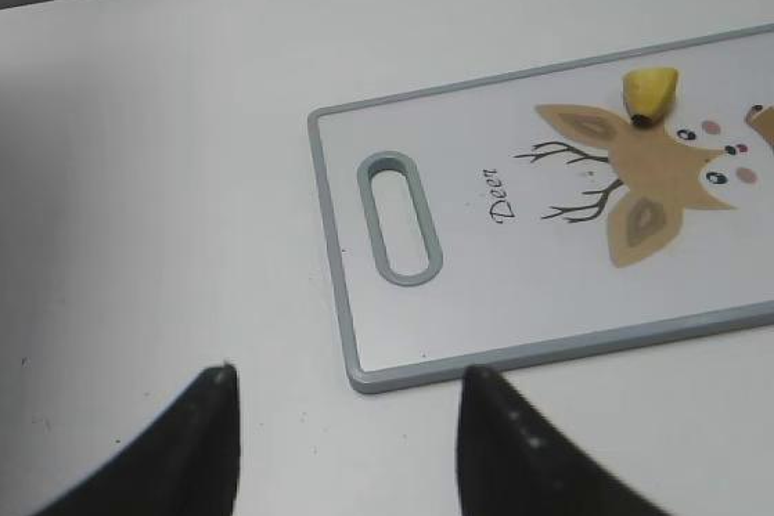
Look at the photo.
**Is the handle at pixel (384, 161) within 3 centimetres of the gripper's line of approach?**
No

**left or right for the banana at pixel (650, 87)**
right

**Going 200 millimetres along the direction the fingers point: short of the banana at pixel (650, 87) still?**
Yes

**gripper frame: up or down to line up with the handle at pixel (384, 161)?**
down

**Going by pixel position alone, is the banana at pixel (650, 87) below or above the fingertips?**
Above

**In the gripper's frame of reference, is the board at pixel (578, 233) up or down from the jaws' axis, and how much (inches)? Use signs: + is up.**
-2.7

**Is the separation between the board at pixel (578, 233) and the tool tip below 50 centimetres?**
Yes

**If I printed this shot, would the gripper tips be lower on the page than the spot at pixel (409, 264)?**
Yes

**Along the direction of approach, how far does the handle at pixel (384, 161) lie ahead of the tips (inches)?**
13.6

